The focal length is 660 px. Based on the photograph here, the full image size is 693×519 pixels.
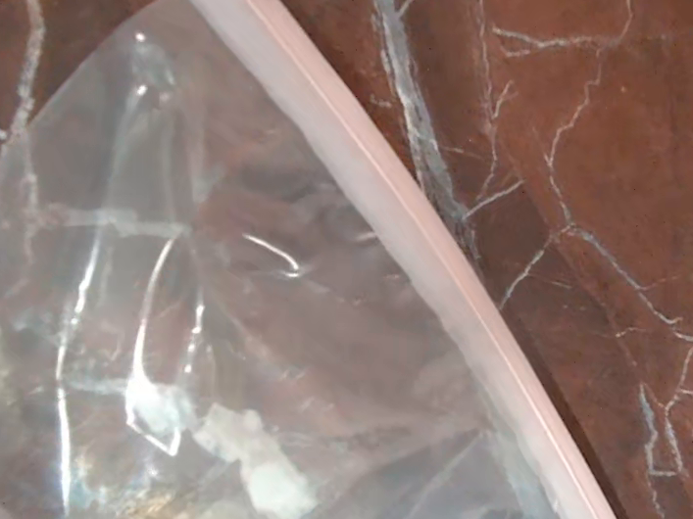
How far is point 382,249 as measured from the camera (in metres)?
0.140

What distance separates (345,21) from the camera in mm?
132

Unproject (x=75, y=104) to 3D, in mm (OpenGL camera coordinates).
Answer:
(-47, 27, -135)

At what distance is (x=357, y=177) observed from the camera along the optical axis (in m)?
0.137

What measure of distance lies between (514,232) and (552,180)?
14 mm

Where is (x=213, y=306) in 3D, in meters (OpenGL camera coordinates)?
(-0.025, -0.009, -0.142)

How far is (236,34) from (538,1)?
60 millimetres

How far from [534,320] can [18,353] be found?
0.340ft

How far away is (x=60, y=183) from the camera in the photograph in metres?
0.138

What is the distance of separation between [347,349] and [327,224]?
25mm

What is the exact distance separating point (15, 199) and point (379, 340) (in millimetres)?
72

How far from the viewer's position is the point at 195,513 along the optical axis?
0.150m

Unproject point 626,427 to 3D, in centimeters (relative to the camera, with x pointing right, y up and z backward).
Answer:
(6.8, -3.8, -14.8)

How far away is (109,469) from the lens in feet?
0.485

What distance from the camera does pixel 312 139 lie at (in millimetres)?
136

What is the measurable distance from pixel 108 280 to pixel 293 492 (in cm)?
5.6

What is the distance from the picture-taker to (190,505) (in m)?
0.149

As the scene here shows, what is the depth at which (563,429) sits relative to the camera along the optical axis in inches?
5.82
